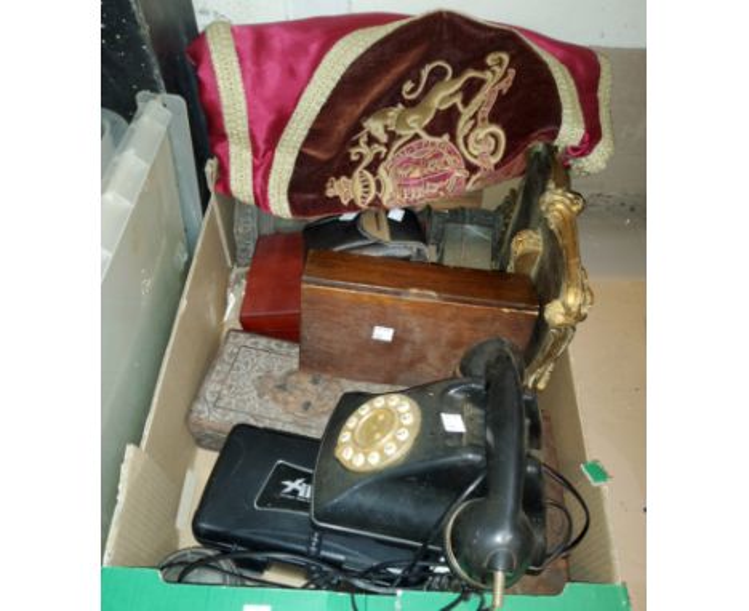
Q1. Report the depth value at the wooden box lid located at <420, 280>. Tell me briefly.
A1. Looks like 94 centimetres.

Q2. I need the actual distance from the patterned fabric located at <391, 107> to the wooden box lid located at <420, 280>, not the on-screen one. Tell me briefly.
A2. Roughly 19 centimetres.

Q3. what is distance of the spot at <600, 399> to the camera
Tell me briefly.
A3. 115 centimetres or so.

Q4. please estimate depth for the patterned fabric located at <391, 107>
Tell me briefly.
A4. 98 centimetres or so.

